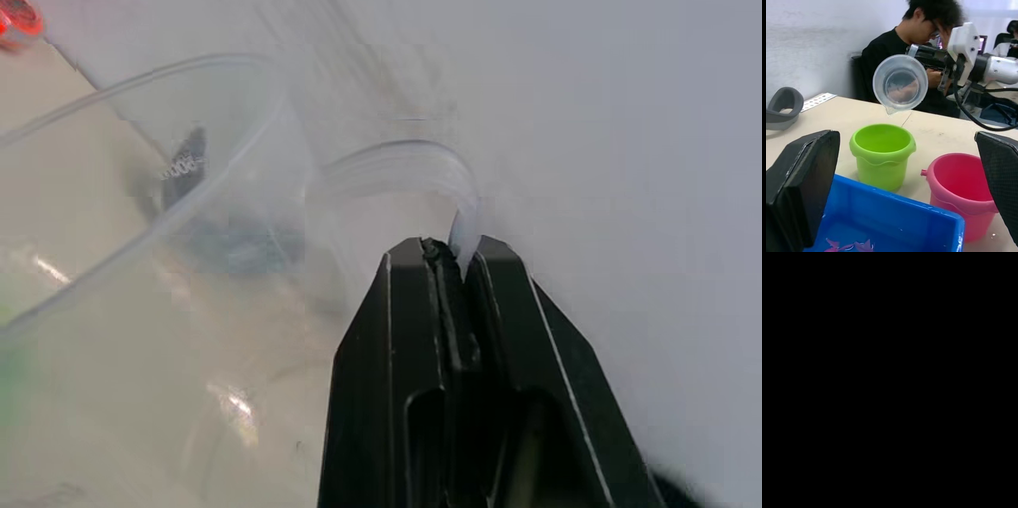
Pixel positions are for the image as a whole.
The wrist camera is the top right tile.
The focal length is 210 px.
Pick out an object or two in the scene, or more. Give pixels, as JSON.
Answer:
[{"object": "clear cup", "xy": [899, 84]}, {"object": "person", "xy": [886, 52]}]

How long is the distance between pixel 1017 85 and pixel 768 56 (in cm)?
62.3

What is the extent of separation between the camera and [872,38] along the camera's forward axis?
41.33 inches

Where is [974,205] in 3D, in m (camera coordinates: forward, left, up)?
(0.234, -0.096, -0.093)

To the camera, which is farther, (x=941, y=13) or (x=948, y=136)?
(x=941, y=13)

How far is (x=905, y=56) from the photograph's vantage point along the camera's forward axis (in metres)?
0.321

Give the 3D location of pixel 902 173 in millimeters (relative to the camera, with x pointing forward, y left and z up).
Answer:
(357, -19, -83)

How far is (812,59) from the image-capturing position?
2.431 feet

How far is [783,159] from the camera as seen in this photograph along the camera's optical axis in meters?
0.067

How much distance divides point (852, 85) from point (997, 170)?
942 millimetres

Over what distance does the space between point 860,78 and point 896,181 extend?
75.7 centimetres

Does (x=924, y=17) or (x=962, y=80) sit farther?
(x=924, y=17)

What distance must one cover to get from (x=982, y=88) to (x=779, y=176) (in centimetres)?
32.4

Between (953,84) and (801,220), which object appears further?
(953,84)

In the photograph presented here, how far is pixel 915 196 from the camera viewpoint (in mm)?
345

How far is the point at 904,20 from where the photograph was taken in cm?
94.8

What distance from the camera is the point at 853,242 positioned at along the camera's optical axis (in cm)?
26.1

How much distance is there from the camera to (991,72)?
30.4 centimetres
